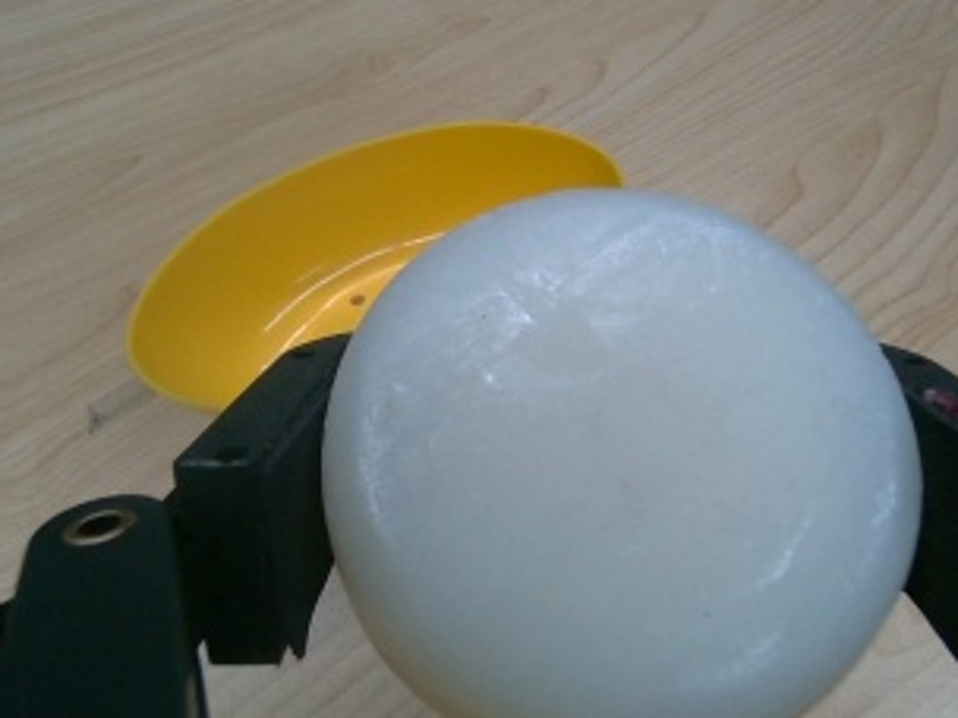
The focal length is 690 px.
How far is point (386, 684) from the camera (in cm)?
16.4
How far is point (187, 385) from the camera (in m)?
0.157
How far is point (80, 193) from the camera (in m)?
0.250
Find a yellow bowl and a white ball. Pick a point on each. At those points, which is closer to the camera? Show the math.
Yellow bowl: at (272, 278), depth ≈ 18.5 cm
White ball: at (625, 458), depth ≈ 6.9 cm
Depths: 6.9 < 18.5
Answer: white ball
